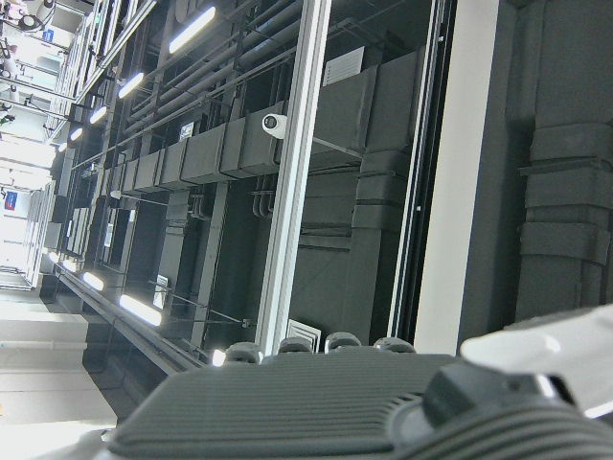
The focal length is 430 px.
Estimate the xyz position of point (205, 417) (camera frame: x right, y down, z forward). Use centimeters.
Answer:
(-2.3, 4.1, 9.7)

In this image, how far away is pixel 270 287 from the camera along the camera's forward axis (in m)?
1.00

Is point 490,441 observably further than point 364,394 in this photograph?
No

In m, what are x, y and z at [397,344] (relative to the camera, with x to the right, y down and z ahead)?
(0.037, 0.047, 0.182)

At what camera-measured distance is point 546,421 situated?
76 mm

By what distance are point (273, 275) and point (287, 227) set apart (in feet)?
0.39

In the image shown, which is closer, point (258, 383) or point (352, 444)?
point (352, 444)

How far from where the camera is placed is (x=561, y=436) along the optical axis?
74 mm

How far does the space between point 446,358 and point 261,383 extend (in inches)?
2.22

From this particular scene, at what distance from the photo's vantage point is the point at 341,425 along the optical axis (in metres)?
0.09

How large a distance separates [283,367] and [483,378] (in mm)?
52

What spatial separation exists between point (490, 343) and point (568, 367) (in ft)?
0.05

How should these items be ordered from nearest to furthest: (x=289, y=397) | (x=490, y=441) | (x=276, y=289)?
1. (x=490, y=441)
2. (x=289, y=397)
3. (x=276, y=289)

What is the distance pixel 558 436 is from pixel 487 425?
0.038 feet

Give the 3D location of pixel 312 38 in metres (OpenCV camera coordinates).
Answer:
(0.012, -0.458, 1.030)

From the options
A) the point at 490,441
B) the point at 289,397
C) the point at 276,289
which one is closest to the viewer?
the point at 490,441

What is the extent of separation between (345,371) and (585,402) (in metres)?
0.05

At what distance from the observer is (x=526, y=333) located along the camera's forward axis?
9.4 centimetres

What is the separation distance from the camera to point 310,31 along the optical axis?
103.2 cm

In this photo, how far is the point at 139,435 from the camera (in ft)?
0.30

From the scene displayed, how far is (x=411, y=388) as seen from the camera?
4.18 inches

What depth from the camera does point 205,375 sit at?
4.43 inches
